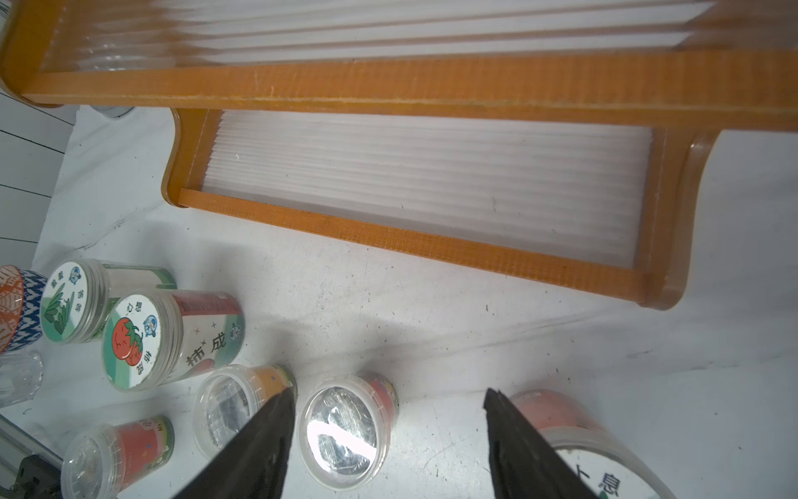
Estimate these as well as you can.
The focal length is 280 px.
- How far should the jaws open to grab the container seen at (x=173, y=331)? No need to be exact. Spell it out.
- eight centimetres
